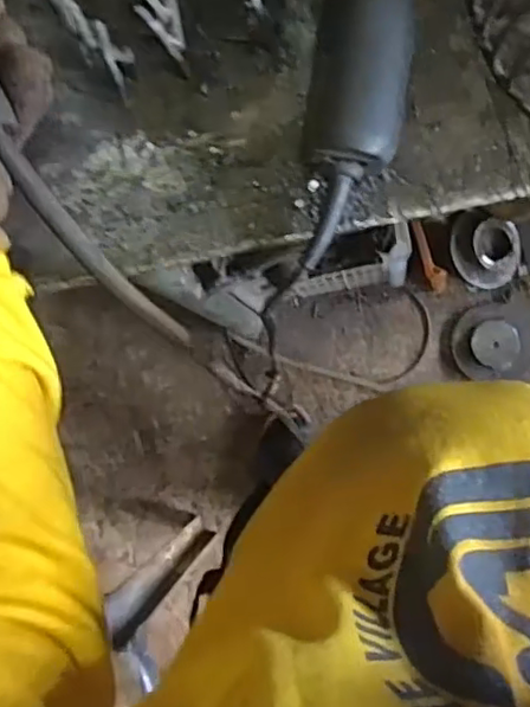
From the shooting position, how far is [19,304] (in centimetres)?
39.2

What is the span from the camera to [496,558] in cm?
26.9

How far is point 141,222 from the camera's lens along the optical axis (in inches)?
18.38

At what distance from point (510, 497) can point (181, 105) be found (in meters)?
0.327

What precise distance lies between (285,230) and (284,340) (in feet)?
2.934

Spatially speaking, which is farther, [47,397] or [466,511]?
[47,397]

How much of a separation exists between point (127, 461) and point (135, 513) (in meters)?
0.097

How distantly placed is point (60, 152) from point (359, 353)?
0.924m

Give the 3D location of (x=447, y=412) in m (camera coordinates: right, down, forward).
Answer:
(0.092, 0.029, 0.359)

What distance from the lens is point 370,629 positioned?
0.798 feet

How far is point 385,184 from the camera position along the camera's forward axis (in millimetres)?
447

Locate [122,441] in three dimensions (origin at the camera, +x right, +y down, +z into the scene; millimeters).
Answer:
(-271, 164, 1406)

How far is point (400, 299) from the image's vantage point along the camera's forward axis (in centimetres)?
131.7

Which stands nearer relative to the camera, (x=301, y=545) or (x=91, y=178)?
(x=301, y=545)

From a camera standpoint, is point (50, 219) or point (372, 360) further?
point (372, 360)

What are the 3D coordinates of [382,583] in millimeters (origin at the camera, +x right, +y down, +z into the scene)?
(46, 88, 282)

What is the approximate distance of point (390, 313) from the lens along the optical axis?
4.340ft

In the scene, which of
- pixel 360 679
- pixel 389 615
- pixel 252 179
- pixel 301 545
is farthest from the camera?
pixel 252 179

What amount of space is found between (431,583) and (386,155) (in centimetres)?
24.4

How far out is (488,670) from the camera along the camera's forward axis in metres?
0.211

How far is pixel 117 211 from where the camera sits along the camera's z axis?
0.469 meters

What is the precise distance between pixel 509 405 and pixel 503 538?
98 millimetres

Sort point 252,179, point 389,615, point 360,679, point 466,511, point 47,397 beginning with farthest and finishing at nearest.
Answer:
point 252,179 > point 47,397 > point 466,511 > point 389,615 > point 360,679
